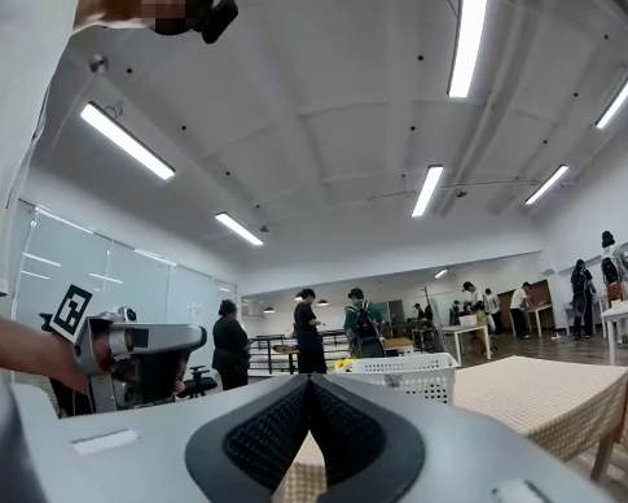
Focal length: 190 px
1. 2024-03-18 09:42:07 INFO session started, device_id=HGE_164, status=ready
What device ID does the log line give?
The device ID in the log line is HGE_164.
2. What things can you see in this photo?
People, tables, a plastic basket, ceiling lights, grippers, a checked tablecloth
3. Depth reading at point (279, 258)? In m, please. Roughly is fine.
4.8
4. Identify whichever of point (196, 265) and point (241, 161) lies farther from the camera.
point (196, 265)
5. With the basket located at (408, 376) as zero, what's the depth of point (176, 270)? In m, please. Roughly is fine.
2.6
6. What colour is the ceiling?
The ceiling is white.
7. Any idea how far point (279, 258) is from the basket located at (408, 376)? In m, please. Roughly is fine.
4.6
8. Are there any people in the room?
Yes, several people are standing in the room.
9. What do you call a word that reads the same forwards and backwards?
A palindrome
